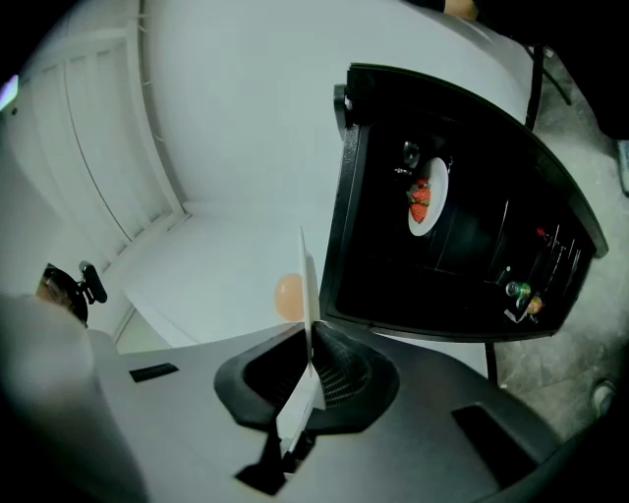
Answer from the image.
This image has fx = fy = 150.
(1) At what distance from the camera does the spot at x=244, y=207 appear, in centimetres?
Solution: ~110.5 cm
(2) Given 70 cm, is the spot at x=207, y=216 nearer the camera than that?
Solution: No
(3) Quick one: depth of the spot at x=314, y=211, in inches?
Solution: ~39.7 in
